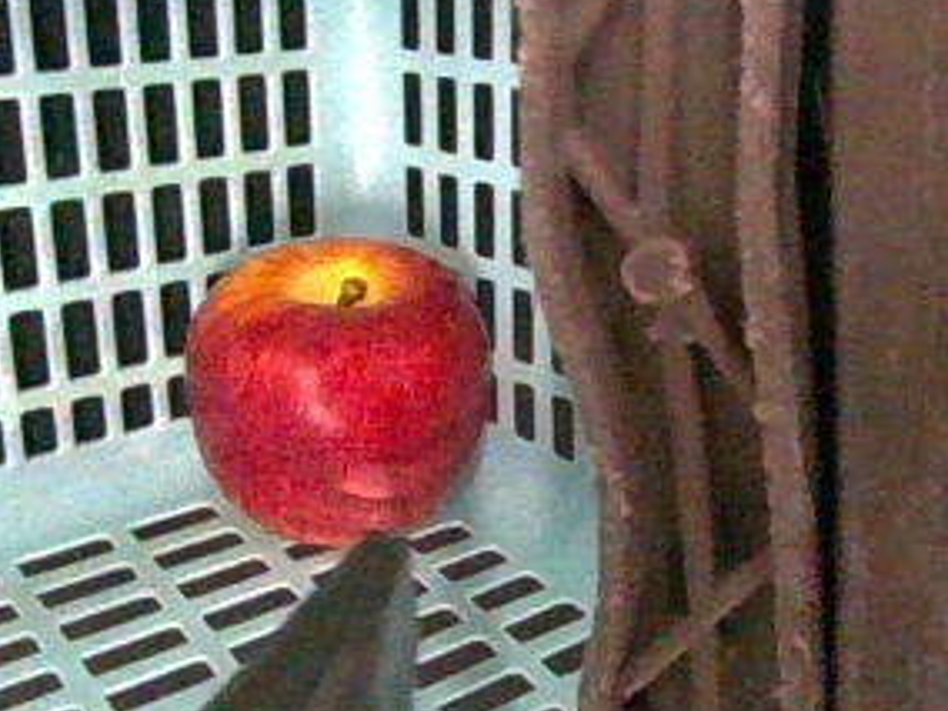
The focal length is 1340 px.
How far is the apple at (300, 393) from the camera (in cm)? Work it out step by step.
Real span ≈ 7.7 cm
Edges: (188, 393), (489, 393)
Span in pixels = 489 - 188 = 301 px
Distance from the camera = focal length · real span / span in pixels = 1340 · 7.7 / 301 = 34.3 cm
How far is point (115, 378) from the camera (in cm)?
35.9
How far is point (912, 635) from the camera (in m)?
0.075
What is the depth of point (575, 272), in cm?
7.8
